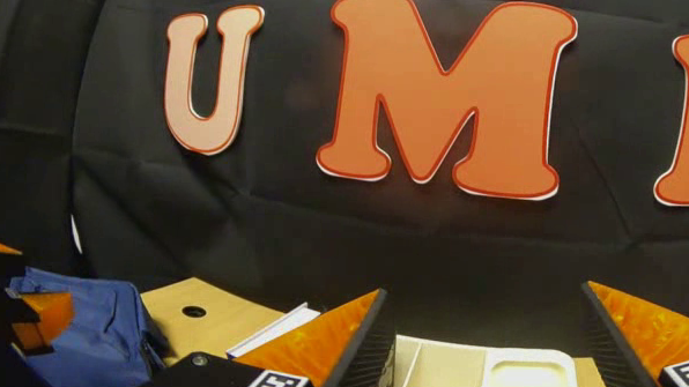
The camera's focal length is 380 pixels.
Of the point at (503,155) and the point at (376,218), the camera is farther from the point at (376,218).
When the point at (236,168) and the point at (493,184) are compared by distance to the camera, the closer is the point at (493,184).
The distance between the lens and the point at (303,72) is 57 cm.
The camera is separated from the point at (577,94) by 41 cm.
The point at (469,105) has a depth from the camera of 47 cm.
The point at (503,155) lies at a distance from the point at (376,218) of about 23 cm.
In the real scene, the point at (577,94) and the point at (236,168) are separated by 58 cm, point to point.
